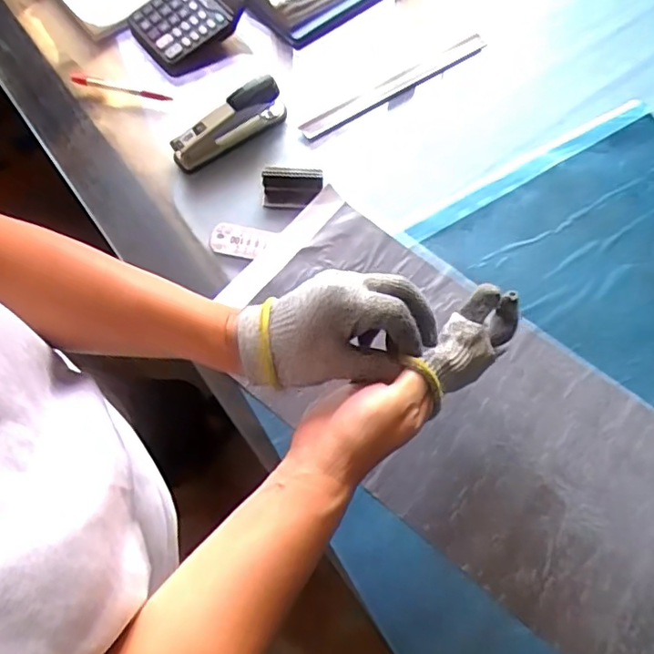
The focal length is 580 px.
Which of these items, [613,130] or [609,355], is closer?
[609,355]

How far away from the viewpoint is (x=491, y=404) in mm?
598

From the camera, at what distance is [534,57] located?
2.573 feet

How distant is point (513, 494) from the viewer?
56.0 cm

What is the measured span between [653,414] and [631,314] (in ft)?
0.363

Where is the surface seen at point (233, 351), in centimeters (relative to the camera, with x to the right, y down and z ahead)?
(-6.5, 1.7, 40.7)

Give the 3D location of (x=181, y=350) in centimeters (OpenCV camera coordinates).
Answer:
(-10.3, 1.7, 41.4)

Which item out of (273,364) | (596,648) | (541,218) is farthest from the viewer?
(541,218)

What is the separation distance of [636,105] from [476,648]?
0.653 meters

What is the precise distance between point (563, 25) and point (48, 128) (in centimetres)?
68.7

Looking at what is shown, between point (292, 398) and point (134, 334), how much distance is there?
22.3 cm

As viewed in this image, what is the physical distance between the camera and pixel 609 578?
53.0cm

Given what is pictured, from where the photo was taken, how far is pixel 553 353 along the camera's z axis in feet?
2.018

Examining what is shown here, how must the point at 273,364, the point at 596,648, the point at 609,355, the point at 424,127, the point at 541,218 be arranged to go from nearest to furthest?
the point at 273,364 < the point at 596,648 < the point at 609,355 < the point at 541,218 < the point at 424,127

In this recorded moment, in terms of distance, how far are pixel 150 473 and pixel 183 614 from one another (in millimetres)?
191

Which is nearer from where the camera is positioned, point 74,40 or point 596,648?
point 596,648

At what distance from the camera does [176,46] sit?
0.813 m

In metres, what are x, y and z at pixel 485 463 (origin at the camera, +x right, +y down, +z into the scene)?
(0.156, 0.135, 0.575)

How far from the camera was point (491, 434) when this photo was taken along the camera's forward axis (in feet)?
1.923

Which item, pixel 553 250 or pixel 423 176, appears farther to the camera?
pixel 423 176

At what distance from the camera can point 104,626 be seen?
0.993 ft

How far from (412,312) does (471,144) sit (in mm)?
585

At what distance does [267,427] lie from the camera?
1.943 ft
